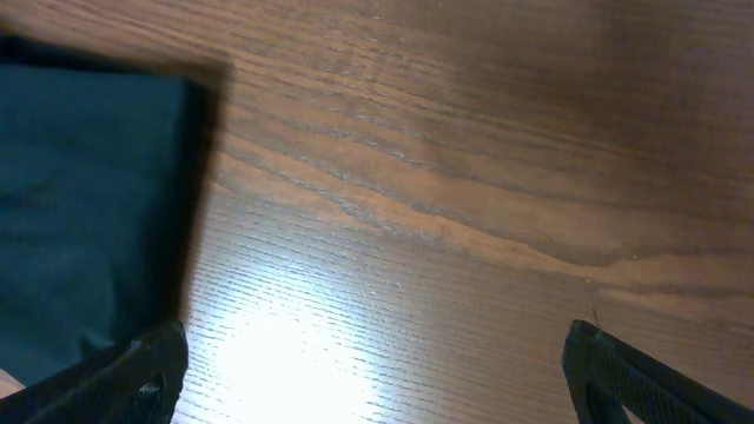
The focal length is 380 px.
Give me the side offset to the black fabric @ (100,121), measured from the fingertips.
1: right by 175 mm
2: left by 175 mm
2: left by 175 mm
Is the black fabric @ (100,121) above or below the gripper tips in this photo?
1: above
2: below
1: above
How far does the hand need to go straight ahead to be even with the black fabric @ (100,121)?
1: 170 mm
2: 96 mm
1: 170 mm
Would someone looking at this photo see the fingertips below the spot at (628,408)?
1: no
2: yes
1: no
